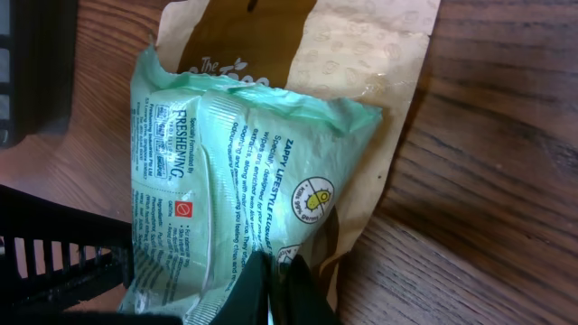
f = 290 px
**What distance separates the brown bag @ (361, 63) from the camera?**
About 10.6 cm.

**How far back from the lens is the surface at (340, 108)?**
About 9.2 cm.

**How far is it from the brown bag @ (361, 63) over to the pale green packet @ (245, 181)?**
About 6.0 cm.

